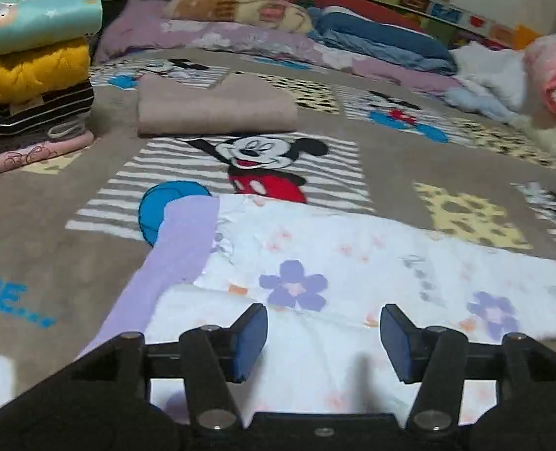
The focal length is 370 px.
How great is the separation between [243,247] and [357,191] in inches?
6.76

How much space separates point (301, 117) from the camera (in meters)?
0.557

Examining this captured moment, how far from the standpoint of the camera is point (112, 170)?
369 mm

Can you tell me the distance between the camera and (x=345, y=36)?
1160mm

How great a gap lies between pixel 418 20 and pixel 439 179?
1.447 meters

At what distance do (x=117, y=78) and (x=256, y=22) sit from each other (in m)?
0.714

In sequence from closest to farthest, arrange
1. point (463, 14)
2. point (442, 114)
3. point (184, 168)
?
point (184, 168) → point (442, 114) → point (463, 14)

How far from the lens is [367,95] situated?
739mm

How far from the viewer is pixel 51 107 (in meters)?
0.371

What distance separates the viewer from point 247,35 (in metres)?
1.157

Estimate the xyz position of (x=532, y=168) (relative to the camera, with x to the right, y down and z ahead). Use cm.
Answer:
(46.1, -10.8, 54.2)

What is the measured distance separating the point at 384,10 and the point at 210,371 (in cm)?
156.6

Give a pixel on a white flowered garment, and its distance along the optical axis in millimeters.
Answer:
[372,256], 260 millimeters

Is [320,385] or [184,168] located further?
[184,168]

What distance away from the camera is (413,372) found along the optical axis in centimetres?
9.4

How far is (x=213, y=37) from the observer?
1.149 m

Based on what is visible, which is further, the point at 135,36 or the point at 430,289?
the point at 135,36

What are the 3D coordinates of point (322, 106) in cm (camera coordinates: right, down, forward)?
(7.6, -21.4, 62.7)
